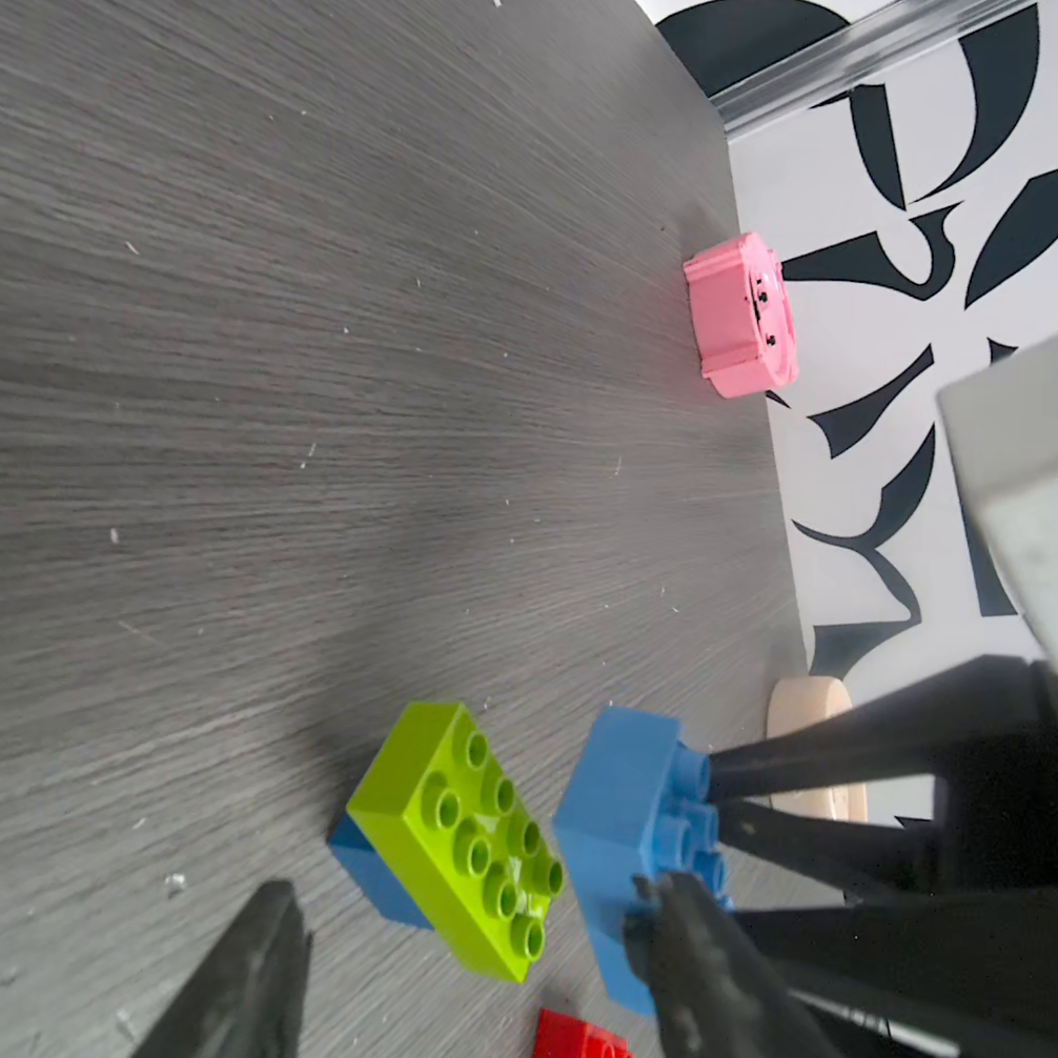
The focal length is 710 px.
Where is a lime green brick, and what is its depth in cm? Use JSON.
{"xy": [436, 809], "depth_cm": 14.8}
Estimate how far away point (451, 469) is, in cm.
25.0
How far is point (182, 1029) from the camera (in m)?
0.067
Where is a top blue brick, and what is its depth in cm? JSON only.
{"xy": [639, 826], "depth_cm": 12.5}
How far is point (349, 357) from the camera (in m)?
0.217
